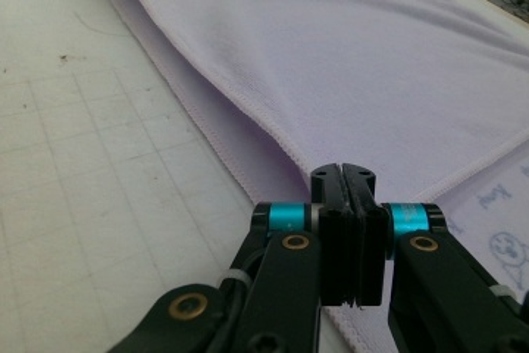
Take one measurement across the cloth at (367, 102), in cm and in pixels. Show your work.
Real span ~ 28.5 cm
Opposite edges: (123, 16), (514, 155)
Span in pixels = sqrt((514 - 123)**2 + (155 - 16)**2) = 415 px
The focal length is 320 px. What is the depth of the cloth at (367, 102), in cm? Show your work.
Distance from the camera = focal length * real span / span in pixels = 320 * 28.5 / 415 = 22.0 cm
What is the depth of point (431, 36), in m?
0.313
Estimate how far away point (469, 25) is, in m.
0.343
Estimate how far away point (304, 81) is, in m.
0.216
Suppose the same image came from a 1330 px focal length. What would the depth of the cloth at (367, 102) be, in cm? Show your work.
Distance from the camera = focal length * real span / span in pixels = 1330 * 28.5 / 415 = 91.3 cm
